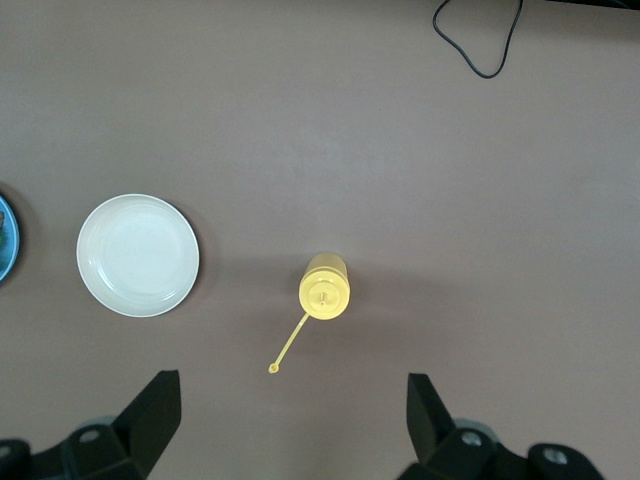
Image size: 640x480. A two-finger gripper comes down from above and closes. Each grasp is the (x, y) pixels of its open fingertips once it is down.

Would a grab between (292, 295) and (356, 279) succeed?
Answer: Yes

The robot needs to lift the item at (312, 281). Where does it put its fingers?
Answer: [[292, 287], [355, 292]]

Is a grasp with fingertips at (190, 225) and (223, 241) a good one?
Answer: No

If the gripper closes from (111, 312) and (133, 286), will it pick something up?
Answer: Yes

